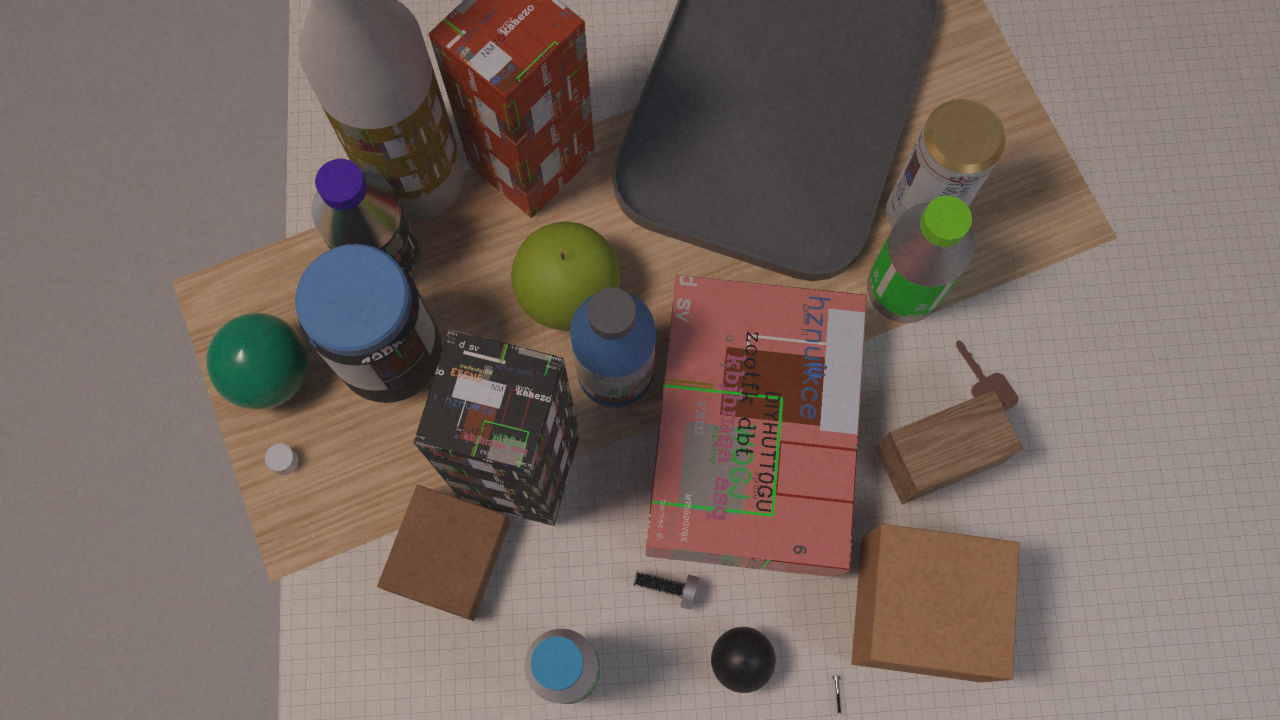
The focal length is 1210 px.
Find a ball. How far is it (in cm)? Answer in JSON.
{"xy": [257, 361], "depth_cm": 81.3}
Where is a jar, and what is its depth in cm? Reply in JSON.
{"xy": [368, 322], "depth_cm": 75.6}
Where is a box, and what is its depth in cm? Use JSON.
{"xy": [500, 426], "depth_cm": 66.4}
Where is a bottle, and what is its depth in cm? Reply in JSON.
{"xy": [562, 667], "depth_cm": 69.8}
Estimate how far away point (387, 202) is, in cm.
80.1
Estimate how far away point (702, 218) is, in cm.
90.9
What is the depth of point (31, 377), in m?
1.830
